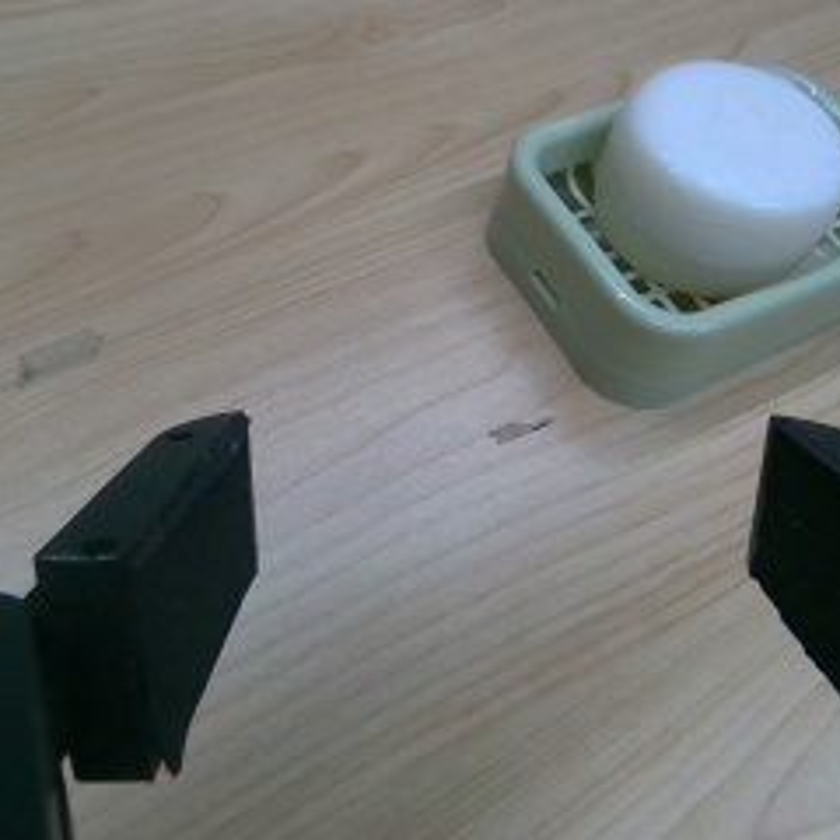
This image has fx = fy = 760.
Let's figure out how wide the smooth white rounded soap bar is. Use cm. Digits only.
6.3
distance from camera to the smooth white rounded soap bar? Use cm. Digits only.
19.4
